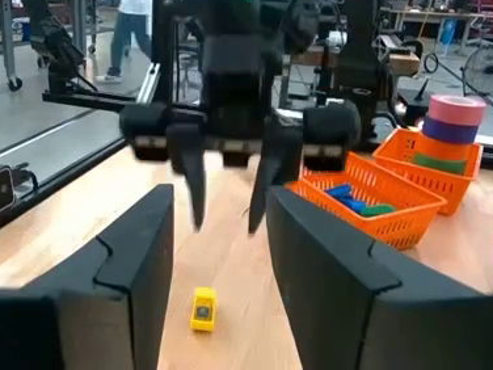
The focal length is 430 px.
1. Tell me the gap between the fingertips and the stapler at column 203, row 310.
about 24.7 cm
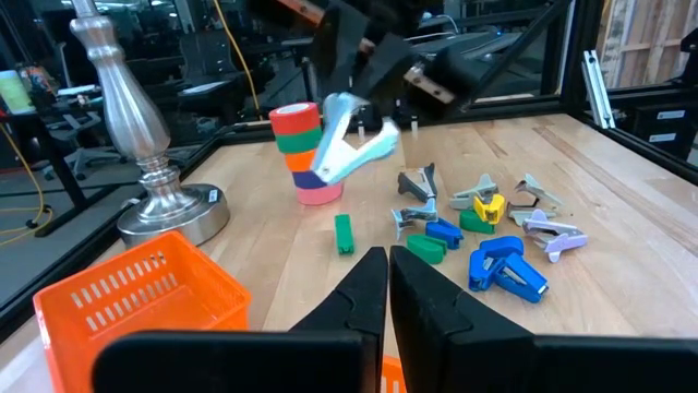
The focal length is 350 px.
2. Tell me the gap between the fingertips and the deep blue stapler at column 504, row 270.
about 22.3 cm
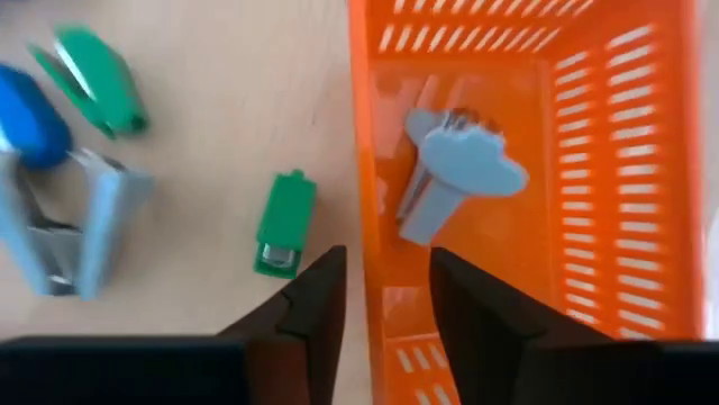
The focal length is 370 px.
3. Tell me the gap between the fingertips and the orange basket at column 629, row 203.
about 10.6 cm
